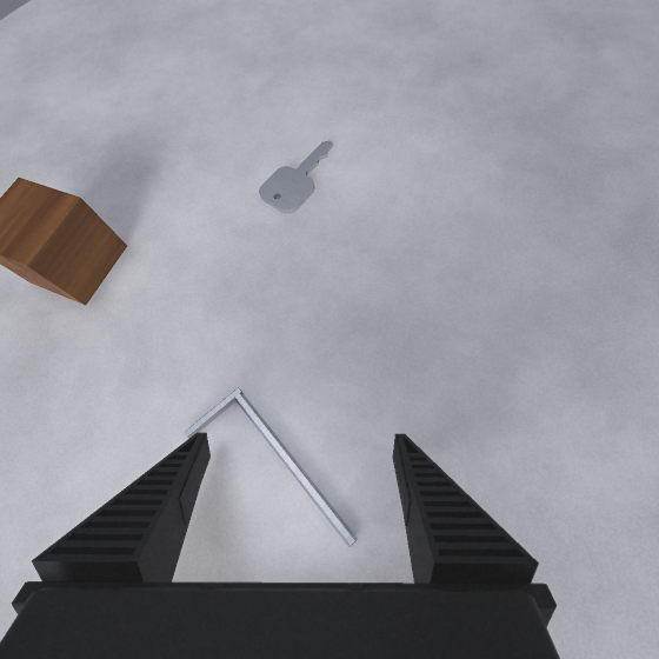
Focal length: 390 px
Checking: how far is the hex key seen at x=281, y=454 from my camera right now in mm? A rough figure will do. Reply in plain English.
Depth: 158 mm.
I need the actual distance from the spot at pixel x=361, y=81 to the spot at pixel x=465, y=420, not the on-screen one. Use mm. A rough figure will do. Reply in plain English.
Approximately 210 mm.
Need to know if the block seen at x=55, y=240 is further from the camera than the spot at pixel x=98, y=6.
no
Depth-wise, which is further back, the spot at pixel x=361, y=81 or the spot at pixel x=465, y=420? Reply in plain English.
The more distant is the spot at pixel x=361, y=81.
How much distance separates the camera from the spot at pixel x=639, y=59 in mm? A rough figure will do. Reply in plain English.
Roughly 229 mm from the viewpoint.
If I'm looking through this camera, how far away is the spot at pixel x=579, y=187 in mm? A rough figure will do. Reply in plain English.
198 mm, roughly.
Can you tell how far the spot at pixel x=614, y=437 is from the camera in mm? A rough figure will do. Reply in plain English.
153 mm from the camera.
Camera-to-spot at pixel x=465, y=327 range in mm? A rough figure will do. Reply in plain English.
Estimated at 175 mm.
